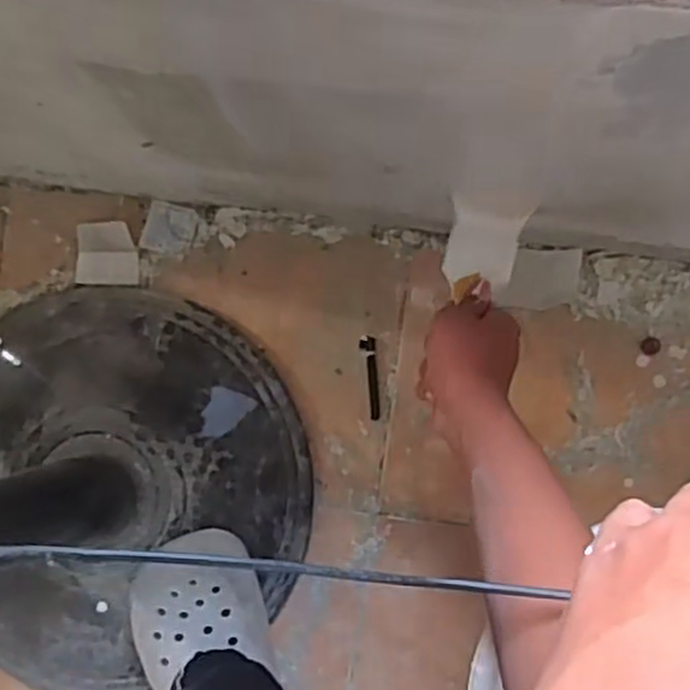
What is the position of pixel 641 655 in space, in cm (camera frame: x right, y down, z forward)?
(8.4, 8.9, 22.5)

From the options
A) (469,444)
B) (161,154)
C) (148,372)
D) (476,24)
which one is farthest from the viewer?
(148,372)

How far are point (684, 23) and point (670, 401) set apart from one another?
0.488m

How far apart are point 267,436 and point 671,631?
1.786ft

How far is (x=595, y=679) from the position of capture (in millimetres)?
227

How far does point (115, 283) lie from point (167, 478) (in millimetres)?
197

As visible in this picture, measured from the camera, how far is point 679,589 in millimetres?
238

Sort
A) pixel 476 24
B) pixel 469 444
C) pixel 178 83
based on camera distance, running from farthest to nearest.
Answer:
pixel 469 444
pixel 178 83
pixel 476 24

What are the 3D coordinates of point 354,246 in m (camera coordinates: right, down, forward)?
(0.009, -0.091, 0.772)

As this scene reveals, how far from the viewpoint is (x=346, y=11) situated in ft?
1.190

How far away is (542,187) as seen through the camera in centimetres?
56.8

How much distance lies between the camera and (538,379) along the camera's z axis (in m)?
0.759

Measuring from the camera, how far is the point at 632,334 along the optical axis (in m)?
0.755

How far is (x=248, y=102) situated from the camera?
49.3 centimetres

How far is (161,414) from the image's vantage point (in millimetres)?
737

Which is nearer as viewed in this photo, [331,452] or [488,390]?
[488,390]

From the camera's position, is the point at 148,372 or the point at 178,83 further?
the point at 148,372

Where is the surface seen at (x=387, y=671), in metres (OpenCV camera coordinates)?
(0.040, 0.314, 0.756)

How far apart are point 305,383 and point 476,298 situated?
0.223m

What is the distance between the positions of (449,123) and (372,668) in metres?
0.517

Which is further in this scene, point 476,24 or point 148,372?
point 148,372

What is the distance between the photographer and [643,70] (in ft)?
1.213

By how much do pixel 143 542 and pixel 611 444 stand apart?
43.9 centimetres
